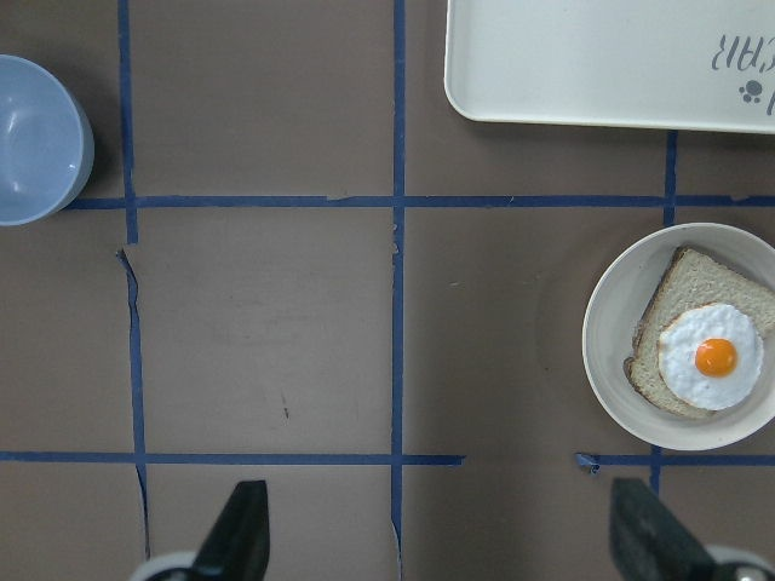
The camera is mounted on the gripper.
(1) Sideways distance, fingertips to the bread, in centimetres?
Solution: Centering the tool tip on the bread calls for a sideways translation of 25.1 centimeters right.
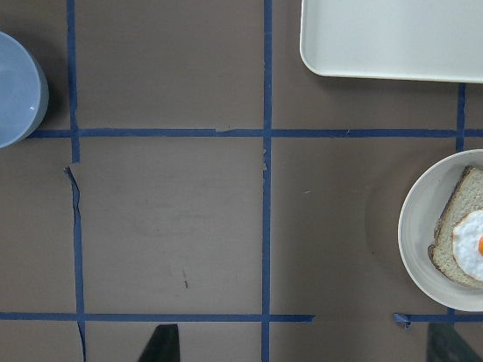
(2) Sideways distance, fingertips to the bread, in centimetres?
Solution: Centering the tool tip on the bread calls for a sideways translation of 24.4 centimeters right.
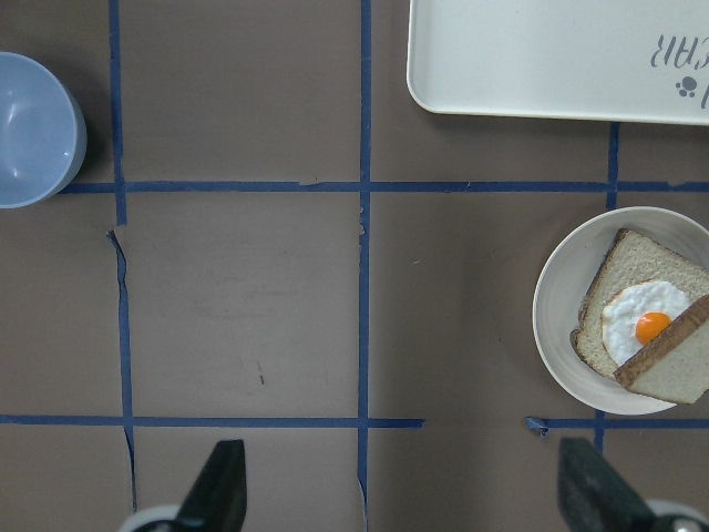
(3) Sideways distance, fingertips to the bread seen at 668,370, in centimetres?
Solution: Centering the tool tip on the bread seen at 668,370 calls for a sideways translation of 25.5 centimeters right.
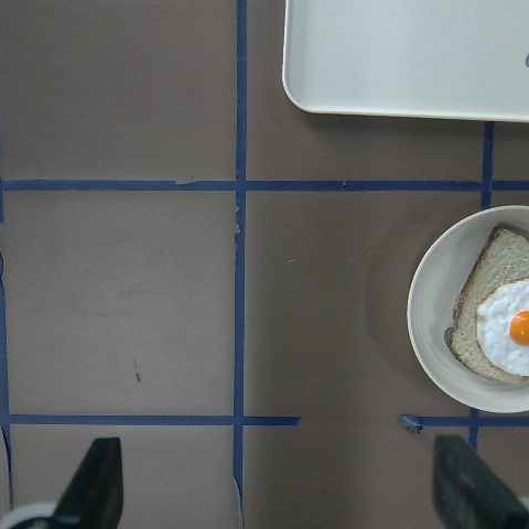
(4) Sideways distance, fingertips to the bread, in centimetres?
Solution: Centering the tool tip on the bread calls for a sideways translation of 25.2 centimeters right.
